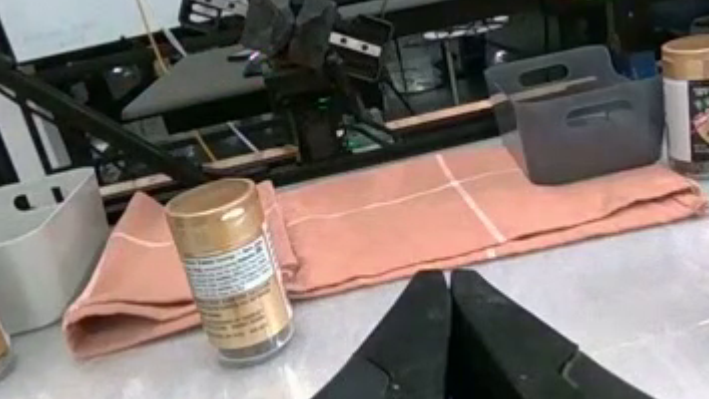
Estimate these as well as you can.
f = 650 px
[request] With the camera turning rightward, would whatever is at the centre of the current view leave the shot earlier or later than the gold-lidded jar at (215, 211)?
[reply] later
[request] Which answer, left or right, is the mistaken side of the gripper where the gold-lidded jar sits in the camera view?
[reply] right
